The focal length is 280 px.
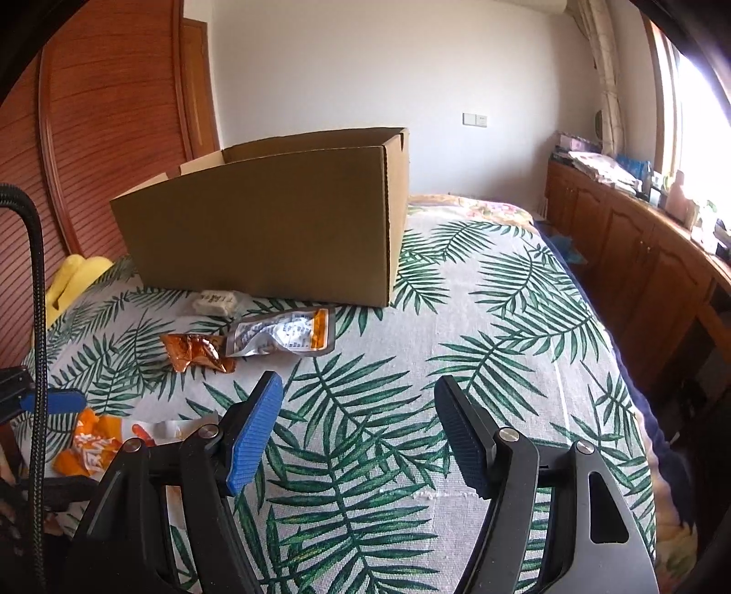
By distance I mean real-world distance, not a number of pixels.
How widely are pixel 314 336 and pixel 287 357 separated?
24mm

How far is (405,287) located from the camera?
0.792ft

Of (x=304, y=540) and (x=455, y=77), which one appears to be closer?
(x=304, y=540)

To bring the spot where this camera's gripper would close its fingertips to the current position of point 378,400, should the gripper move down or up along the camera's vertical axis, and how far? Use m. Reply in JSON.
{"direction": "down", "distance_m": 0.020}

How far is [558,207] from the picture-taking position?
145.7cm

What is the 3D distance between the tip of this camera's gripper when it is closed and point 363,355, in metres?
0.06

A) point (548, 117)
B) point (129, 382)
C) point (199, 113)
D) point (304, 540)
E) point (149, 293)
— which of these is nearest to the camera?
point (304, 540)

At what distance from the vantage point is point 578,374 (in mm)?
147

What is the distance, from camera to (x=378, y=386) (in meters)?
0.16

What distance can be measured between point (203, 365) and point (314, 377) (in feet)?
0.28

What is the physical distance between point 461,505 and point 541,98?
222.8 centimetres

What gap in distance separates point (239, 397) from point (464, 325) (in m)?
0.17

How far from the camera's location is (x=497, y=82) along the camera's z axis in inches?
49.62

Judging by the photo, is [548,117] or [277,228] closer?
[277,228]

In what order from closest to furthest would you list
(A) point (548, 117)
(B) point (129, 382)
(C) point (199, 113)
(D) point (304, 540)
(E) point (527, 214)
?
1. (D) point (304, 540)
2. (B) point (129, 382)
3. (E) point (527, 214)
4. (A) point (548, 117)
5. (C) point (199, 113)

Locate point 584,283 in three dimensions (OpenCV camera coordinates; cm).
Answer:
(126.6, -10.9, 119.9)

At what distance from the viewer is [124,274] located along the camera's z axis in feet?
1.07

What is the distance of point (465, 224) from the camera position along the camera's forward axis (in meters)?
0.34

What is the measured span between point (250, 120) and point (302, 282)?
7.131 ft

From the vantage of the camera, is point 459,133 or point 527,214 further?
point 459,133

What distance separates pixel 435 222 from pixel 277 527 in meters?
0.36

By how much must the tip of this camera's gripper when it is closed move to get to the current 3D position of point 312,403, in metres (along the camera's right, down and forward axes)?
(-0.028, 0.023, 0.027)

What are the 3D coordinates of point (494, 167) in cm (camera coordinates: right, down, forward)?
(96.3, -95.8, 164.9)

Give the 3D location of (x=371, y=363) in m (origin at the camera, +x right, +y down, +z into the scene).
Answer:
(0.009, 0.039, 0.179)

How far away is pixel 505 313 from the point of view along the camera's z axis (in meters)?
0.20

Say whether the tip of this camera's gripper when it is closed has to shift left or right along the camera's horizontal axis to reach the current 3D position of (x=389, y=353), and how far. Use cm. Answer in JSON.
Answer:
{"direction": "right", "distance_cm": 2.0}

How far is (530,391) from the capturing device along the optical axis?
146 mm
